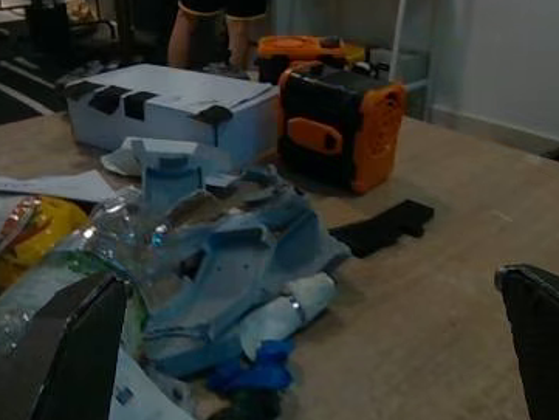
### Is point column 285, row 296 more remote from the camera than point column 245, row 188? True or false?
false

### What distance is the pale blue plastic scraps seen at column 233, row 265 from the camera at? If something is missing from the image, reply missing.
The pale blue plastic scraps seen at column 233, row 265 sits about 13.7 inches away.

